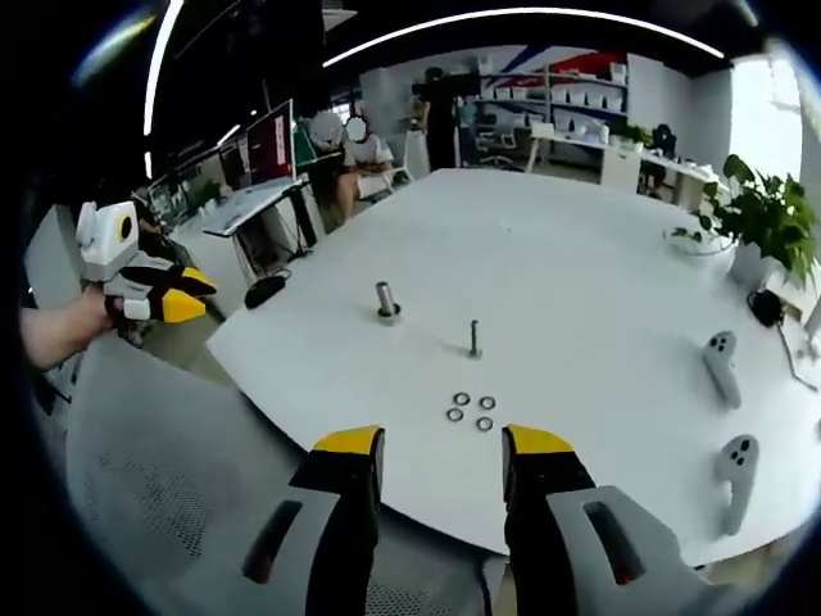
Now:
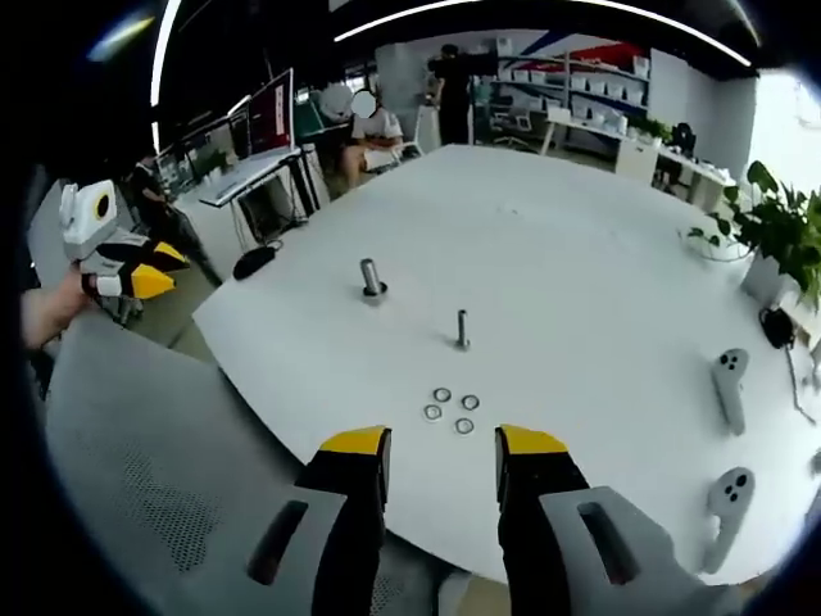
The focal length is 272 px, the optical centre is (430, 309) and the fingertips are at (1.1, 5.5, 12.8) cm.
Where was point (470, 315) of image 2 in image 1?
[480, 324]
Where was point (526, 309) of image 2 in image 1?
[529, 317]
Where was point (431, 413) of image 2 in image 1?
[453, 416]
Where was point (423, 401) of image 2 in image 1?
[445, 405]
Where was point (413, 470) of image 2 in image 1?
[437, 467]
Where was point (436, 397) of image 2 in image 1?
[457, 401]
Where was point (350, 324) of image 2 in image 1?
[369, 342]
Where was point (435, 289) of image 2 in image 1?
[445, 305]
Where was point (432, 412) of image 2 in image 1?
[454, 415]
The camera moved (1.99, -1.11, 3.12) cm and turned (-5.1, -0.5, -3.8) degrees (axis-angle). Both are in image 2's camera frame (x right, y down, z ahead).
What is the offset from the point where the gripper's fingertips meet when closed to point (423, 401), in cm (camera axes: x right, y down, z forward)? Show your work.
Same point in image 1: (445, 405)
Lens distortion: too large to triangulate
Estimated depth ~ 26.4 cm
Right of the camera ~ -0.7 cm
Down from the camera ~ 9.3 cm
Offset = (right, down, depth) - fingertips = (-0.7, 9.3, 26.4) - (1.1, 5.5, 12.8) = (-1.8, 3.8, 13.6) cm
Between the fingers? no
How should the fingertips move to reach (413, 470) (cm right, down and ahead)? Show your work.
Same point in image 1: (437, 467)
Lens distortion: large, but it has little effect on this depth
With the camera's turn undone = (437, 467) rotated by (5.1, 0.5, 3.8) degrees = (430, 436)
Disparity in y = 436 - 470 = -34 px
Pixels from centre = 436 - 309 = 127 px
Depth = (focal length * move down - pixels from centre * move ahead) / disparity = (272 * (-1.11) - 127 * 3.12) / (-34) = (-301.92 - 396.24) / (-34) = -698.16 / (-34) = 20.5 cm
Right of the camera ~ -1.5 cm
Down from the camera ~ 13.9 cm
Offset = (right, down, depth) - fingertips = (-1.5, 13.9, 20.5) - (1.1, 5.5, 12.8) = (-2.6, 8.4, 7.7) cm
Between the fingers? no
